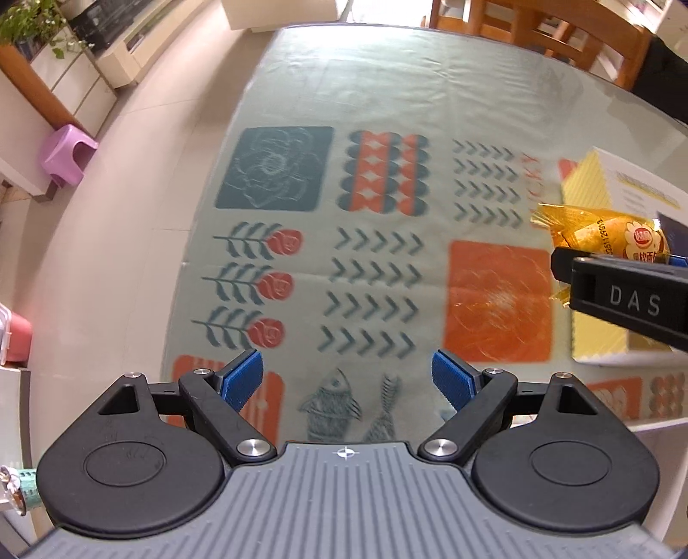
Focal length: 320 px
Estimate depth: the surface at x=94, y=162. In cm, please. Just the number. 132.1
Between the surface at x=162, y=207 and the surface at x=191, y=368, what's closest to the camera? surface at x=191, y=368
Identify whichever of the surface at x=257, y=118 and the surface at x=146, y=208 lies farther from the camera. surface at x=146, y=208
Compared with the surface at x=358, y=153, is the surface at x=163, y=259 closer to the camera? No
